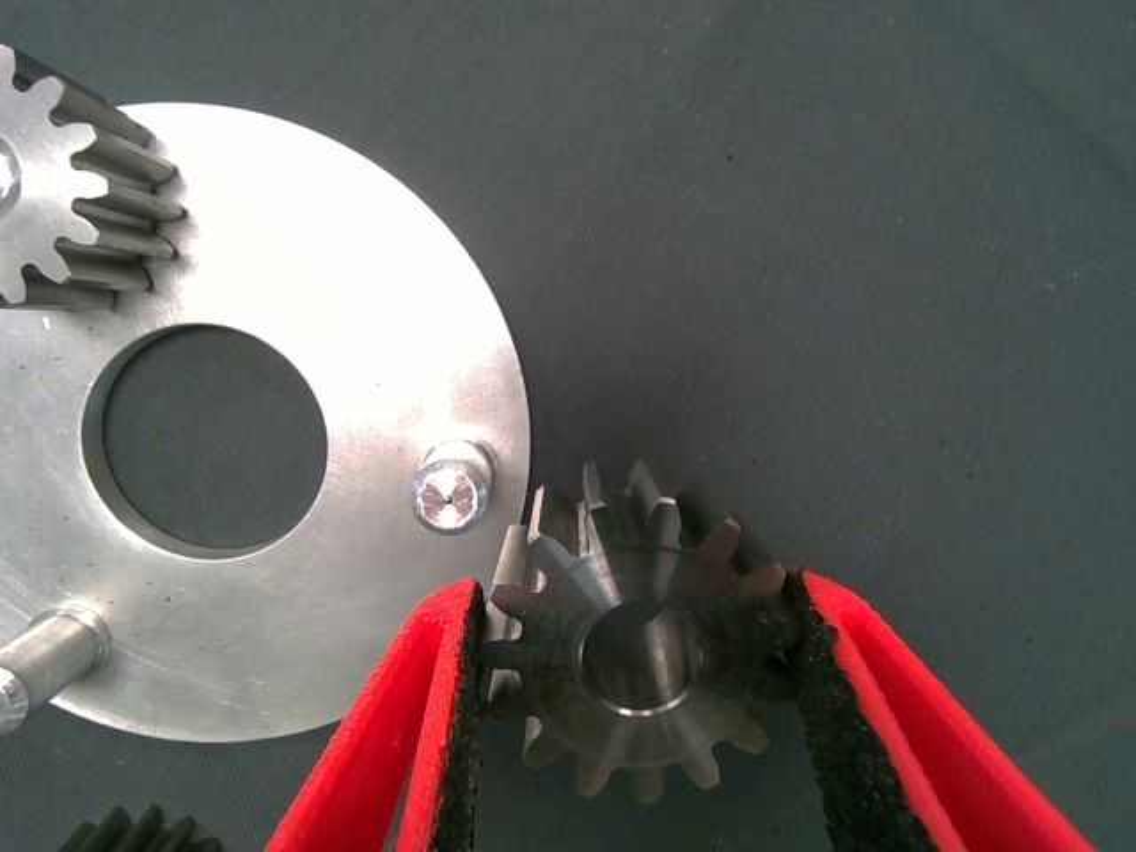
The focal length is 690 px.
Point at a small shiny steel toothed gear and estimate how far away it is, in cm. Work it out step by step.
Location: (84, 173)
Edge pixels: (92, 94), (92, 306)
Size in pixels = 306 - 94 = 212 px
Actual size ≈ 3.6 cm
Depth = focal length · actual size / size in pixels = 690 · 3.6 / 212 = 11.7 cm
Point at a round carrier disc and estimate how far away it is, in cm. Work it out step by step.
Location: (313, 256)
Edge pixels: (264, 116), (264, 737)
Size in pixels = 737 - 116 = 621 px
Actual size ≈ 13.3 cm
Depth = focal length · actual size / size in pixels = 690 · 13.3 / 621 = 14.8 cm
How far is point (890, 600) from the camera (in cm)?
17.0
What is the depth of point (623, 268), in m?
0.151
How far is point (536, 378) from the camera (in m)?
0.153
